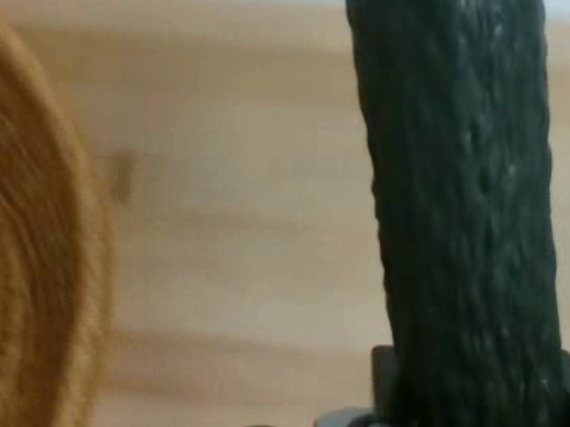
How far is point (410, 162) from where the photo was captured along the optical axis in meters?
0.134

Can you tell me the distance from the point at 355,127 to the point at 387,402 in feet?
0.723

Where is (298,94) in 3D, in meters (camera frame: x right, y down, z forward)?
(0.005, -0.045, 0.358)

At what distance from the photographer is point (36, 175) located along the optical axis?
1.088 feet

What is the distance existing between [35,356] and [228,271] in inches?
2.92

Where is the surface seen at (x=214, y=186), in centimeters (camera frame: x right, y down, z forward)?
(-2.6, -1.0, 35.1)

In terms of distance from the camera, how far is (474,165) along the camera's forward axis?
13.2 centimetres

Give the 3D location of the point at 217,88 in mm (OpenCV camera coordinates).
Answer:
(-26, -48, 361)

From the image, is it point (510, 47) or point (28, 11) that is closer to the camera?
point (510, 47)

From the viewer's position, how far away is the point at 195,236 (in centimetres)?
34.7

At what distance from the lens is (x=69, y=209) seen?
31.6 centimetres

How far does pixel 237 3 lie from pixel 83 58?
0.206 ft

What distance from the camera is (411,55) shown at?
131 millimetres

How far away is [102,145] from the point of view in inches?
14.10

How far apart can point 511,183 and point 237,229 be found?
21.9 centimetres

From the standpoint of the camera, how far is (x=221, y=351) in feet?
1.106

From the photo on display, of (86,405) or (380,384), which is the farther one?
(86,405)

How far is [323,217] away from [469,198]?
0.213 meters

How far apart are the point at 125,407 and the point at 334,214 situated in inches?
3.99

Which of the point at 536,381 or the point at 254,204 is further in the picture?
the point at 254,204

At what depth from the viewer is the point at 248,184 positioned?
35.1 centimetres
